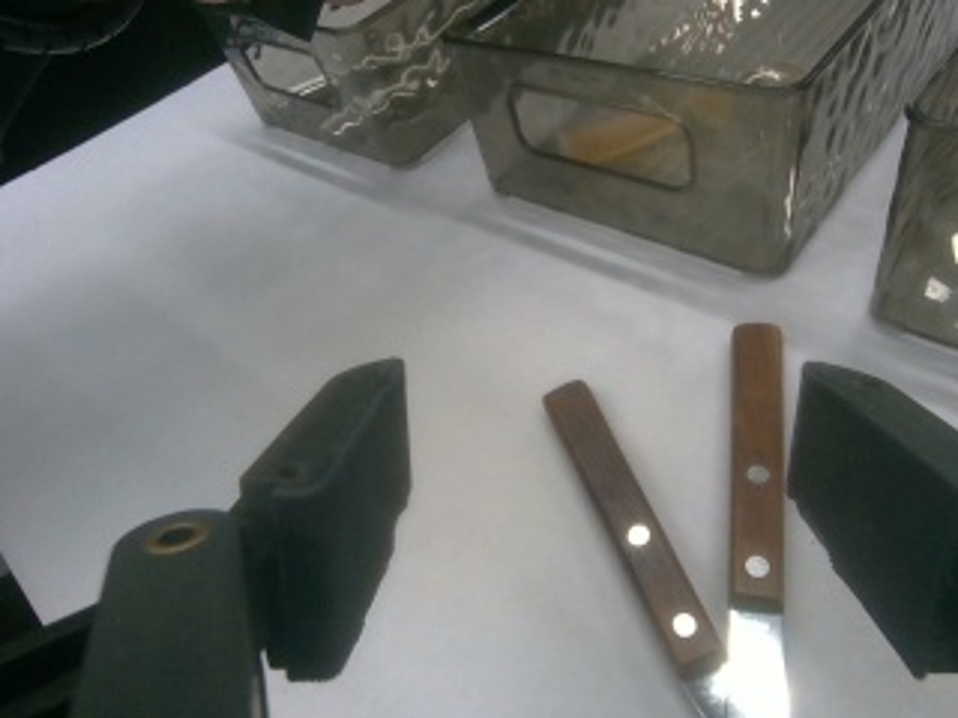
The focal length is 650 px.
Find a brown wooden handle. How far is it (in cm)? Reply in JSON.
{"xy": [681, 620], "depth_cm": 16.2}
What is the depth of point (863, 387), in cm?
8.8
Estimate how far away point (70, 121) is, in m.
0.545
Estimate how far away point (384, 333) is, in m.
0.268
